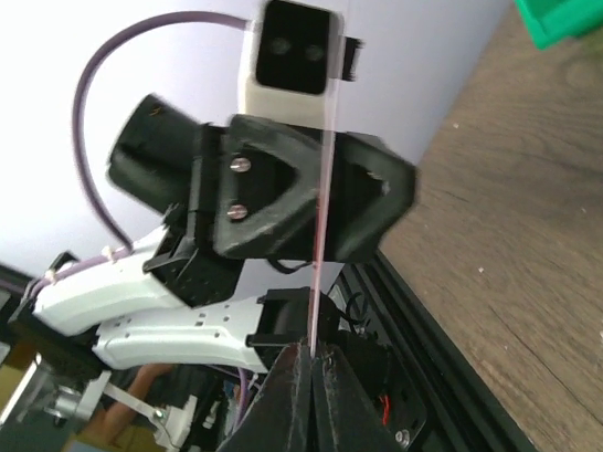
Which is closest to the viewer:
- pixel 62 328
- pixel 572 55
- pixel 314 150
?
pixel 314 150

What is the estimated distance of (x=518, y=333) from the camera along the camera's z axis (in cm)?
32.8

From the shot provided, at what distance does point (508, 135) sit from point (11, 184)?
0.710 metres

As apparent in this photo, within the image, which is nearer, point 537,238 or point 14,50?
point 537,238

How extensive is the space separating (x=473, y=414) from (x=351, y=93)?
49.9cm

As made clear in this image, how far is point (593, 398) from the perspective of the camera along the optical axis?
25.4 cm

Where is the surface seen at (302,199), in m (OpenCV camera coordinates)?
(0.000, -0.009, 0.153)

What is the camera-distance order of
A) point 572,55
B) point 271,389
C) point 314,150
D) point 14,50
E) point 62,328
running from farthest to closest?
1. point 14,50
2. point 62,328
3. point 572,55
4. point 314,150
5. point 271,389

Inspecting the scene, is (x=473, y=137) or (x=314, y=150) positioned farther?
(x=473, y=137)

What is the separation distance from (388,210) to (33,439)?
87.6cm

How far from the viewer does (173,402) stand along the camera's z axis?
54.89 inches

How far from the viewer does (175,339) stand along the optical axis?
44.1 centimetres

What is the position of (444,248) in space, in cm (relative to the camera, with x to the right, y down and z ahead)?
(15.9, 2.4, 47.8)

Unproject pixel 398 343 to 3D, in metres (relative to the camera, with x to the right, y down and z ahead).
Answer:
(0.106, 0.128, 0.475)

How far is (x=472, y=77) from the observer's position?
23.86 inches

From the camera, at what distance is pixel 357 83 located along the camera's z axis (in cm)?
67.7

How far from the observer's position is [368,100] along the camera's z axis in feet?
2.248

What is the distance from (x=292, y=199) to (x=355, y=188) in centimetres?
5.6

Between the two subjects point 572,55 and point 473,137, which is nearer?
point 572,55

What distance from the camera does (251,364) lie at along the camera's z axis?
427mm

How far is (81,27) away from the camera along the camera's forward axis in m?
0.613

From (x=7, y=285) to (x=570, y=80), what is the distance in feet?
2.681

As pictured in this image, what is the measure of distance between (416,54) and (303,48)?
0.526m
